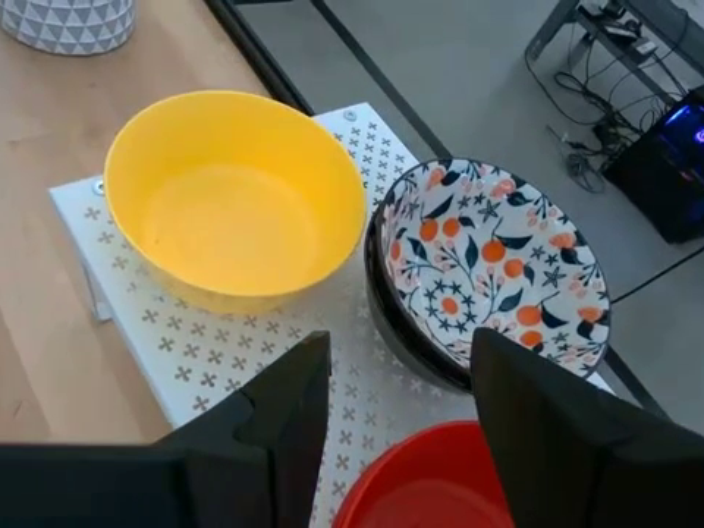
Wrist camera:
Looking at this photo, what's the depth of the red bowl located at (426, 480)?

20.8 centimeters

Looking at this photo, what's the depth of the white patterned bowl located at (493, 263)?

26.2 centimeters

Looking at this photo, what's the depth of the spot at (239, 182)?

26.8 centimeters

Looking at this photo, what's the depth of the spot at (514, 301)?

25.2 centimeters

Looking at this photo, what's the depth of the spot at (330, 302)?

25.3 centimeters

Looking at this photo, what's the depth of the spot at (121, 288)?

22.1 centimeters

